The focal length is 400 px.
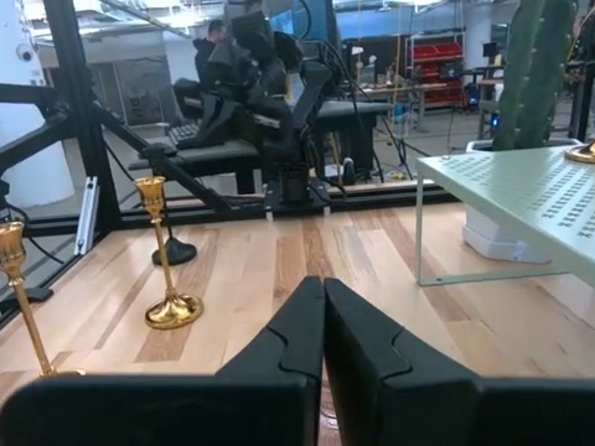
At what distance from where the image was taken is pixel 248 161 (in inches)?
44.51

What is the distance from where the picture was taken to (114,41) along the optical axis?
12.985 feet

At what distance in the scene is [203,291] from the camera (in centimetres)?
50.9

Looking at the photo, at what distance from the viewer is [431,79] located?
4.43 m

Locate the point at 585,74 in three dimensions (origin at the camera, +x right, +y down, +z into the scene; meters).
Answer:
(2.614, -1.345, 3.756)

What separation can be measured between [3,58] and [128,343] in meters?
3.96

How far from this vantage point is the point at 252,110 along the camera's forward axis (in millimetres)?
589

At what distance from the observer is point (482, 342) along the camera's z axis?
0.38 metres

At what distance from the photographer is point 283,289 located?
498mm

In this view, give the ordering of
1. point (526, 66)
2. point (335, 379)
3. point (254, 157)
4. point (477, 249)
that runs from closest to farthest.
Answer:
point (335, 379), point (526, 66), point (477, 249), point (254, 157)

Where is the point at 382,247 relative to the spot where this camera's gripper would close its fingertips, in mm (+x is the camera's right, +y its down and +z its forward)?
(115, 16, 483)

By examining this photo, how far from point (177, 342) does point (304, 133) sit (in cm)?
44.1

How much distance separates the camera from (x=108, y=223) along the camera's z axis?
0.74 m

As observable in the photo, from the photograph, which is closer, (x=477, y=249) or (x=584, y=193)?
(x=584, y=193)

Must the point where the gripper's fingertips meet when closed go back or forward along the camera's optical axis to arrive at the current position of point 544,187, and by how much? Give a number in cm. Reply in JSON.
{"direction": "forward", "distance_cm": 20.0}

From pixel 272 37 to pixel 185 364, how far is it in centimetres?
45.8

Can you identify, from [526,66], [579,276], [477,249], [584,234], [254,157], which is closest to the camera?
[579,276]

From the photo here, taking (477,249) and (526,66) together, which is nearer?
(526,66)

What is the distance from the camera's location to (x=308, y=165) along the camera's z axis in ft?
2.48

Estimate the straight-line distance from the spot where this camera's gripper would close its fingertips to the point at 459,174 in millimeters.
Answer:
294

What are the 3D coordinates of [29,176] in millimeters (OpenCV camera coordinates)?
(-2420, -419, 3562)

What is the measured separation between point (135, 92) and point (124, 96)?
119mm

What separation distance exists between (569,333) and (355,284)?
0.717 ft

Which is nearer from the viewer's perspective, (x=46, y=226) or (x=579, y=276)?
(x=579, y=276)

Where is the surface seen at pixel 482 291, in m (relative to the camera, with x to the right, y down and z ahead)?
(0.207, 0.077, 0.459)

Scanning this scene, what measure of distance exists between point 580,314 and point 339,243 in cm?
31.0

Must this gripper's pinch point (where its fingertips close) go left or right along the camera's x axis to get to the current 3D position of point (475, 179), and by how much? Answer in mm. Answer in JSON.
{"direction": "right", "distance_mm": 142}
